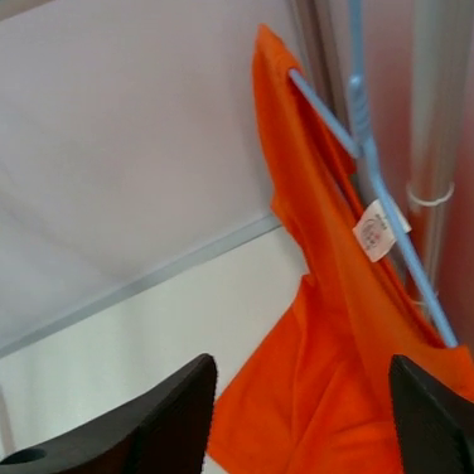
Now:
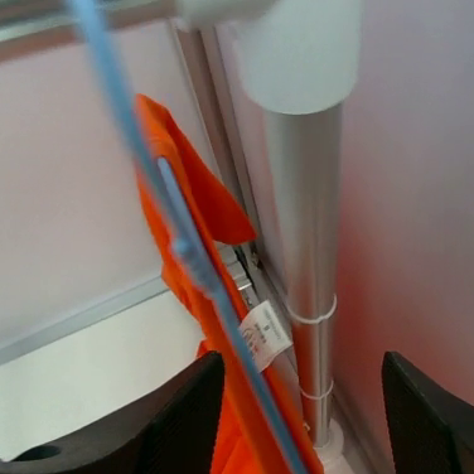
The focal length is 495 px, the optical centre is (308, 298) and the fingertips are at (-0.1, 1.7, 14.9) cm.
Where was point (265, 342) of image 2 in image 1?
[385, 229]
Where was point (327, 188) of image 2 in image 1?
[460, 50]
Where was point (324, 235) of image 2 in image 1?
[454, 107]
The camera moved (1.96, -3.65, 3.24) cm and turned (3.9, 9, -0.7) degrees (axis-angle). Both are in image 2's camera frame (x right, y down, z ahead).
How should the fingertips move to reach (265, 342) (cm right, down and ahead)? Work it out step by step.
Match in image 1: (385, 229)
Lens distortion: small
Without the rotation = (385, 229) rotated by (-3.9, -9, 0.7) degrees = (307, 264)
Parallax in y = 264 - 342 = -78 px
Pixels from centre = 264 - 298 = -34 px
Depth = (focal length × move down - pixels from centre × move ahead) / parallax = (495 × (-3.65) - (-34) × 3.24) / (-78) = (-1806.75 - (-110.16)) / (-78) = -1696.59 / (-78) = 21.8 cm
Right of the camera = (x - centre x) × depth / focal length = (265 - 308) × 21.8 / 495 = -1.9 cm
Down from the camera = (y - centre y) × depth / focal length = (342 - 298) × 21.8 / 495 = 1.9 cm
From the fingertips = (right, down, depth) - fingertips = (-1.9, 1.9, 21.8) - (-0.1, 1.7, 14.9) = (-1.8, 0.2, 6.9) cm
Is that point where the fingertips would close? no
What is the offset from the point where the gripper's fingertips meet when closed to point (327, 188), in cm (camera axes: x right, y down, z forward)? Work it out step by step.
Match in image 1: (460, 50)
Lens distortion: small
Without the rotation = (460, 50) rotated by (-3.9, -9, 0.7) degrees = (378, 100)
Parallax in y = 100 - 188 = -88 px
Pixels from centre = 100 - 298 = -198 px
Depth = (focal length × move down - pixels from centre × move ahead) / parallax = (495 × (-3.65) - (-198) × 3.24) / (-88) = (-1806.75 - (-641.52)) / (-88) = -1165.23 / (-88) = 13.2 cm
Right of the camera = (x - centre x) × depth / focal length = (327 - 308) × 13.2 / 495 = 0.5 cm
Down from the camera = (y - centre y) × depth / focal length = (188 - 298) × 13.2 / 495 = -2.9 cm
From the fingertips = (right, down, depth) - fingertips = (0.5, -2.9, 13.2) - (-0.1, 1.7, 14.9) = (0.6, -4.6, -1.7) cm
Is that point where the fingertips would close? no
